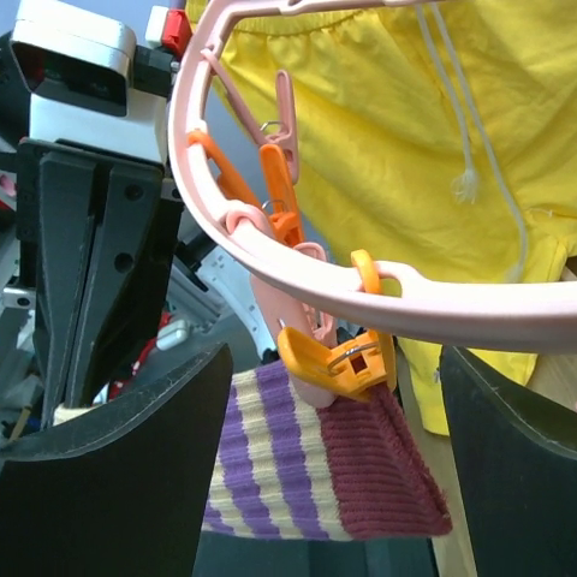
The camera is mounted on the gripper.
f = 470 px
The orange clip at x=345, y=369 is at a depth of 6.4 inches.
